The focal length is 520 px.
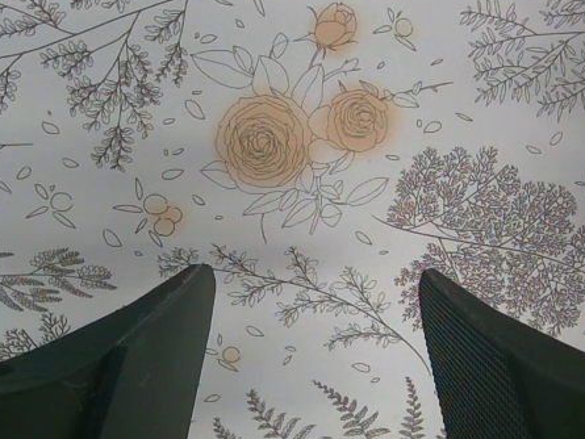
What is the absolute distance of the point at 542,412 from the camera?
0.066 meters

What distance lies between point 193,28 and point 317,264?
4.33 inches

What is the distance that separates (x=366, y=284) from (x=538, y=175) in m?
0.094

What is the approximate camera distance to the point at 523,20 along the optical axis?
0.220 m

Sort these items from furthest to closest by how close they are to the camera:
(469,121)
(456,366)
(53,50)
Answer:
(469,121) > (53,50) > (456,366)

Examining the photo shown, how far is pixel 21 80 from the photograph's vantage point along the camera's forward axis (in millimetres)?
204

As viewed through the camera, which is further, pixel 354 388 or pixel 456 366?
pixel 354 388

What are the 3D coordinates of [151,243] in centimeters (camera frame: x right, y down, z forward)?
(-5.8, 1.0, 21.6)

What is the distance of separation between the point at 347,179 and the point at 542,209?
93mm

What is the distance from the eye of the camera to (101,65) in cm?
20.6

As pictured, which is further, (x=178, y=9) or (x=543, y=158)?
(x=543, y=158)

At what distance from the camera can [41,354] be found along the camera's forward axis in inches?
3.41

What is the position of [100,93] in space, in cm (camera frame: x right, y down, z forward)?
(-7.6, -5.0, 20.7)

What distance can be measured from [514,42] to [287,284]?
0.146 m

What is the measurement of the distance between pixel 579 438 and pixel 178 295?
0.086 m

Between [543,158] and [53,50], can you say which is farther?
[543,158]

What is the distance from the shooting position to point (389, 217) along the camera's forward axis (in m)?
0.225

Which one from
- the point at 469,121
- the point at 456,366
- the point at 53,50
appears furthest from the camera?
the point at 469,121

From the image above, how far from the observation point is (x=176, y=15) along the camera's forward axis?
20.6 cm

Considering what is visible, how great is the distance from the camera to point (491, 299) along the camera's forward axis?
9.25 inches

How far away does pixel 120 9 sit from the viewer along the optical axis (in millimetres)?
204

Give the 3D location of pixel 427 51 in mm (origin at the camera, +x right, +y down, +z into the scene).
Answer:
(58, -72, 218)

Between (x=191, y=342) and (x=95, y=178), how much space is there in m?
0.107
